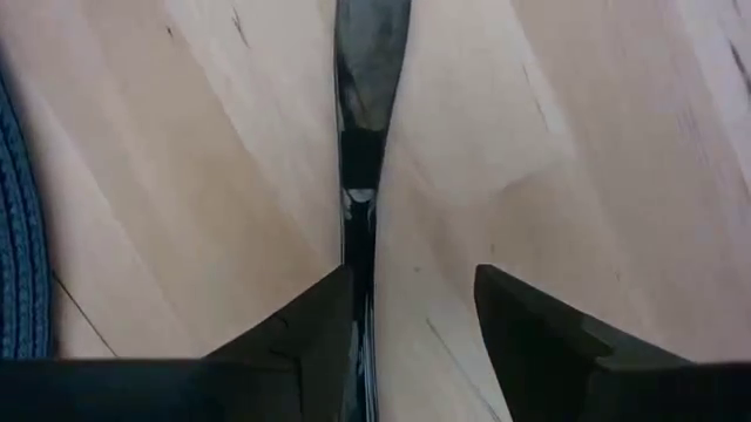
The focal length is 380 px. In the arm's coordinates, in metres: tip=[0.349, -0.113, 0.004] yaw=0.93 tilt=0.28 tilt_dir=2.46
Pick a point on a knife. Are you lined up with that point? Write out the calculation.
Knife: pixel (360, 140)
Where the gripper would land: (409, 271)
Gap right in the picture ≈ -0.016 m
Gap up in the picture ≈ 0.039 m
Picture right, in the arm's axes = (cos(yaw), sin(yaw)) = (cos(0.93), sin(0.93)) = (0.598, 0.802)
Picture up, in the arm's axes = (-sin(yaw), cos(yaw)) = (-0.802, 0.598)
Move = gap right × picture right + gap up × picture up = -0.016 × (0.598, 0.802) + 0.039 × (-0.802, 0.598) = (-0.041, 0.010) m
New position = tip + move = (0.349, -0.113) + (-0.041, 0.010) = (0.308, -0.103) m
Distance to move = √((-0.041)² + 0.010²) = 0.042 m
Lined up (within 0.02 m)? 0.042 ≥ 0.02, so no
